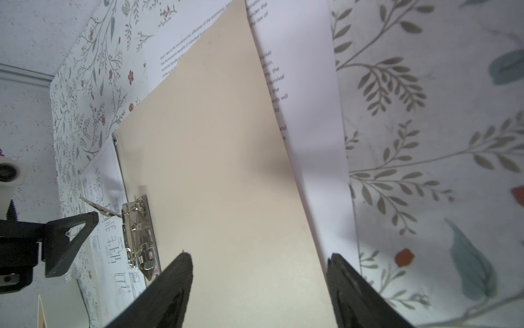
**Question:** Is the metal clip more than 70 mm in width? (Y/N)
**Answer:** N

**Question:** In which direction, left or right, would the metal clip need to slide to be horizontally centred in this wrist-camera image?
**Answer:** right

